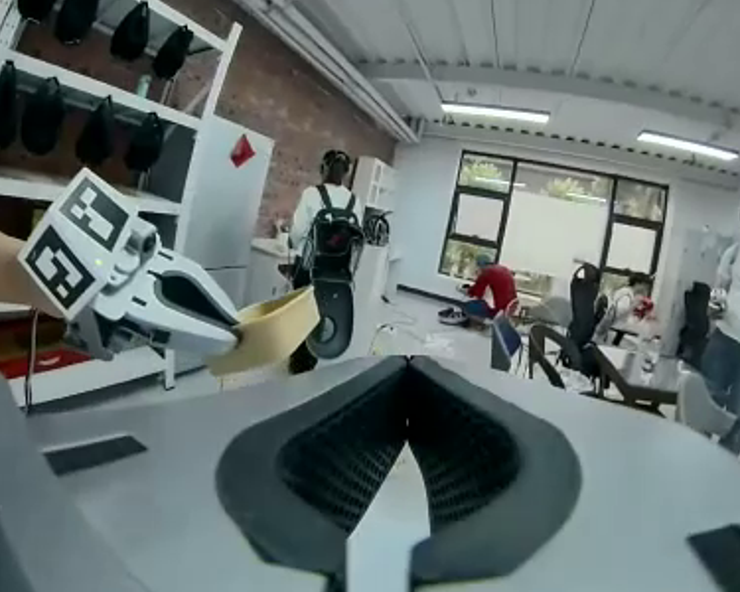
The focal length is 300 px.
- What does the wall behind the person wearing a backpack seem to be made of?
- It seems to be made of reddish-brown brick.
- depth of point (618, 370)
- 126 centimetres.
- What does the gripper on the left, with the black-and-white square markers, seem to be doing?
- It seems to be holding a yellowish, curved object in its jaws.
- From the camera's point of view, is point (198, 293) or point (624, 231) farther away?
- Point (624, 231).
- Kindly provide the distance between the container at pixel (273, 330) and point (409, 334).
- 314 centimetres.
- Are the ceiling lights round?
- No, they are long and straight.
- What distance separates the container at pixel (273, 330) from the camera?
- 30 centimetres.
